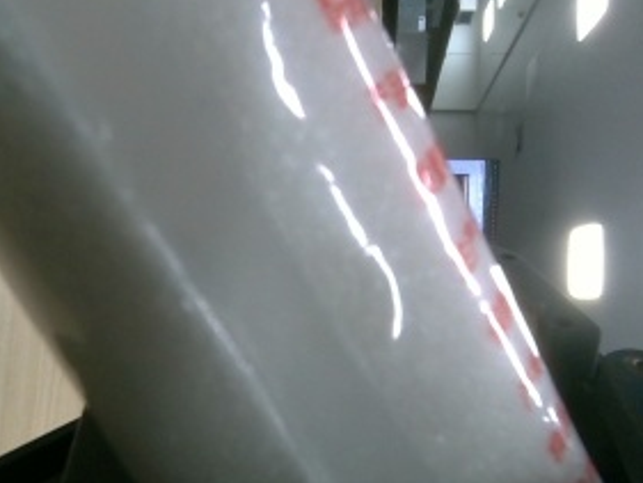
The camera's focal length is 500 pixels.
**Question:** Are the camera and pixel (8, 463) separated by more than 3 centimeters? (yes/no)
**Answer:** Yes.

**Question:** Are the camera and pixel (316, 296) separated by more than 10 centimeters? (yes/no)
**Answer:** No.

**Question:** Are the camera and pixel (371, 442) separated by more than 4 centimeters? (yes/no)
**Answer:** Yes.

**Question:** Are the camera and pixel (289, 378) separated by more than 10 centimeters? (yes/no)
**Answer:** No.

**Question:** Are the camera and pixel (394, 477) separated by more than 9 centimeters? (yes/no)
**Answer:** No.

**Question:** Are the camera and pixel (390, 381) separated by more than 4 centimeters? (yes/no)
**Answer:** Yes.

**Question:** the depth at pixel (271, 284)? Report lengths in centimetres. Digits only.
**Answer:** 5.5

